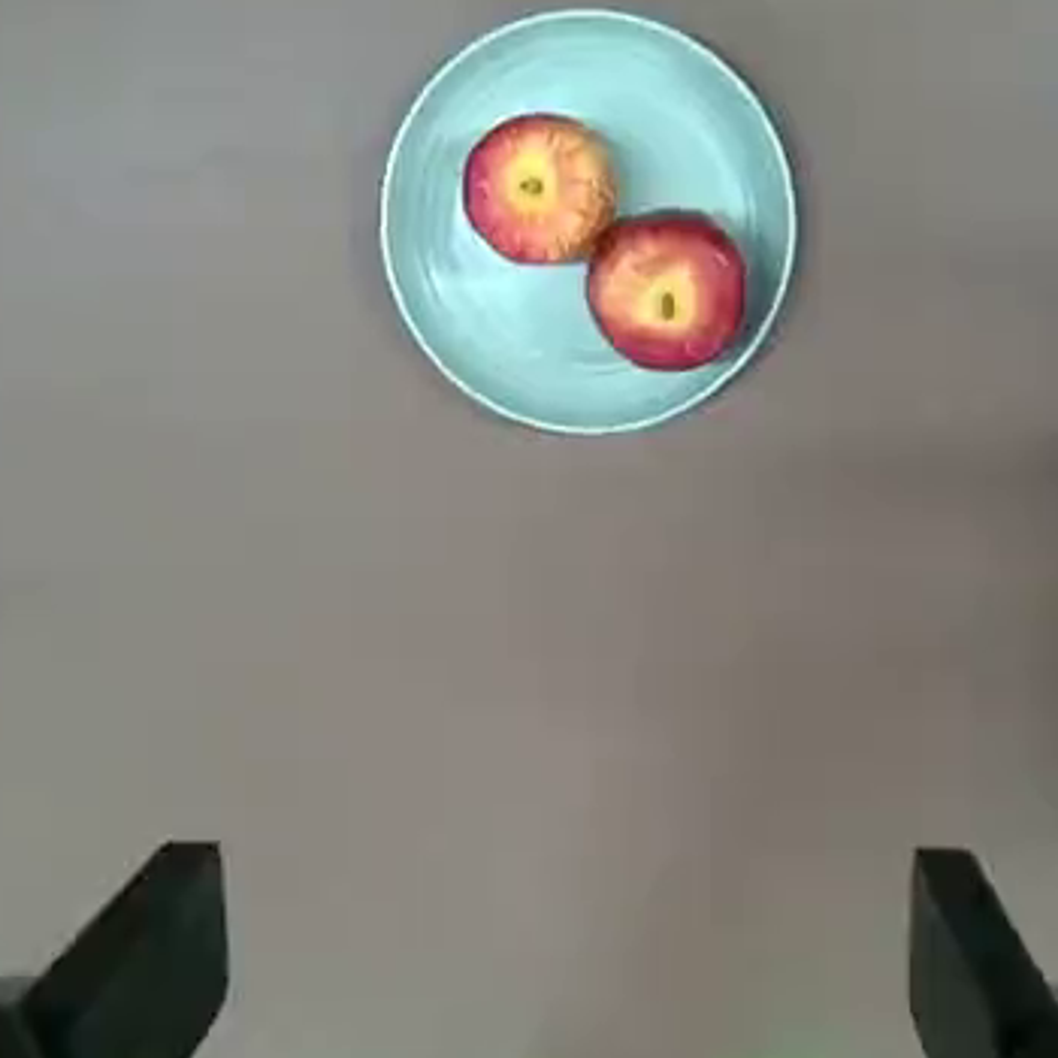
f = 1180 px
In reality, the green plate is eight inches wide.
The depth at the green plate is twenty-three inches.
